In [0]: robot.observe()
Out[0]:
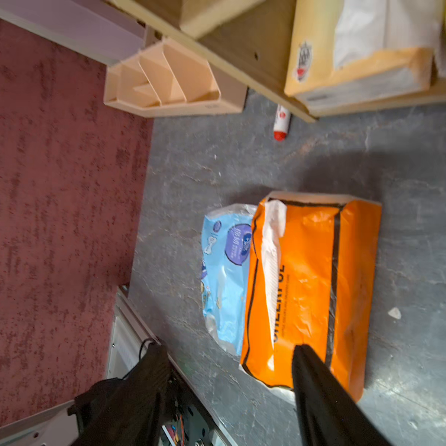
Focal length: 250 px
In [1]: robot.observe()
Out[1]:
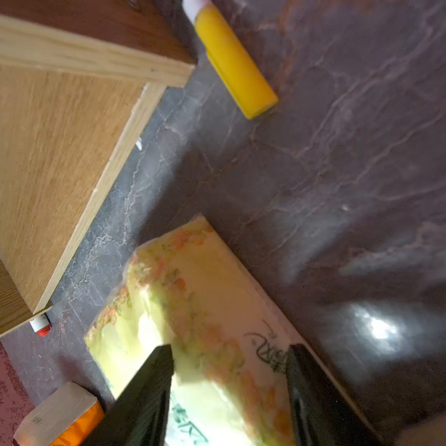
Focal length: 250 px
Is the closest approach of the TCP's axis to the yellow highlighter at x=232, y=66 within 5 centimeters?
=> no
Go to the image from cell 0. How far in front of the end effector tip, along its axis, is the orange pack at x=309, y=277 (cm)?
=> 8.1
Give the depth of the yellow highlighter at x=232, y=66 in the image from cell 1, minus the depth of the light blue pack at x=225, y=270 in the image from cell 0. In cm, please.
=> -20.5
